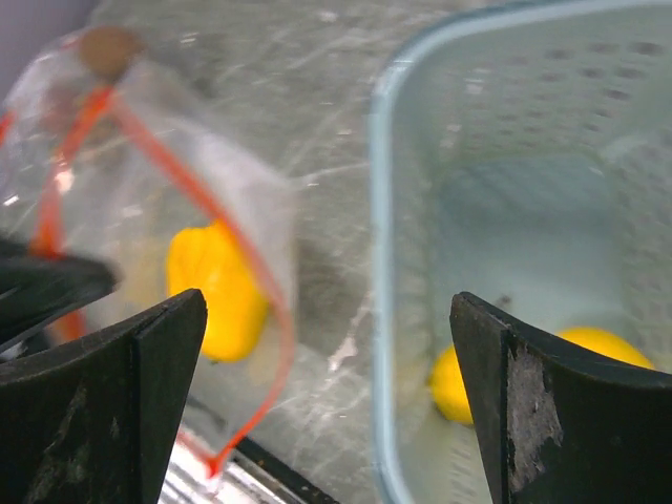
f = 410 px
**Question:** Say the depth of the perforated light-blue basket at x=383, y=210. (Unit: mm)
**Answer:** Its depth is about 223 mm.

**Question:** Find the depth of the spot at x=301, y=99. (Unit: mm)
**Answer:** It's roughly 443 mm from the lens.

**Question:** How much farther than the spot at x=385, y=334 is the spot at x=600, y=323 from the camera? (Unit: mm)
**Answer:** It's 114 mm deeper.

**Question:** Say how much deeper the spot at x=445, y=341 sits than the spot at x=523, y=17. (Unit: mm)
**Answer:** 166 mm.

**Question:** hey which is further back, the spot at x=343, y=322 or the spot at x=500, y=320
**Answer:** It's the spot at x=343, y=322.

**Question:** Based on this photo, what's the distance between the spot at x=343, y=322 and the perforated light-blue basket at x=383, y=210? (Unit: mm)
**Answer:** I'd say 202 mm.

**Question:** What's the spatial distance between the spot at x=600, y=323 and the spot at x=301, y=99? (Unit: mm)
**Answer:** Around 356 mm, point to point.

